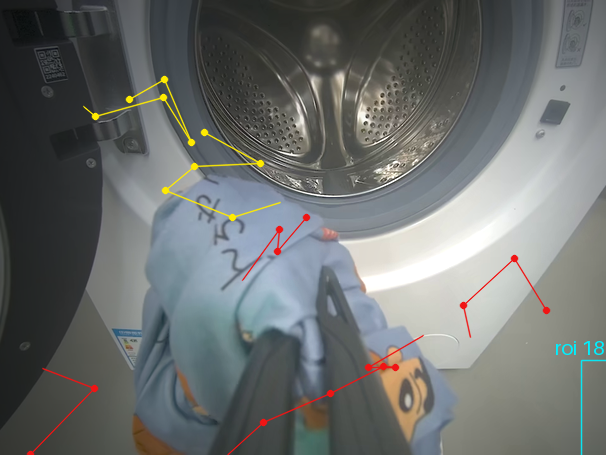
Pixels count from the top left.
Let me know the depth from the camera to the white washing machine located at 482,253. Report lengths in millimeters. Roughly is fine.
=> 319 mm
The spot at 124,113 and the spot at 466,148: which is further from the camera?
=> The spot at 466,148
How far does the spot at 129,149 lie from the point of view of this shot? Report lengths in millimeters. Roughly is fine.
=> 267 mm
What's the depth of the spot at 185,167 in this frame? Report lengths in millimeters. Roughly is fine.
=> 278 mm
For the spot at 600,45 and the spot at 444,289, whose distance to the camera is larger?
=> The spot at 444,289
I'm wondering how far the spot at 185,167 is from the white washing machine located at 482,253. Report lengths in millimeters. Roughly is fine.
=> 307 mm
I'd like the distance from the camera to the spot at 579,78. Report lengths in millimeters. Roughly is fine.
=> 237 mm
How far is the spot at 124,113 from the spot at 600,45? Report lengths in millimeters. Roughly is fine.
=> 377 mm
